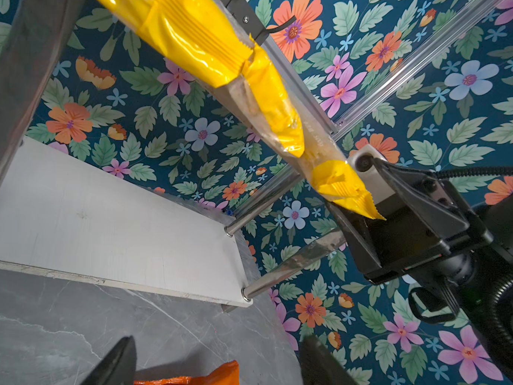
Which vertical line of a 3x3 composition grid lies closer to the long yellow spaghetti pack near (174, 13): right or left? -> left
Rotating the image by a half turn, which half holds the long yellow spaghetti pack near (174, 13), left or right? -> right
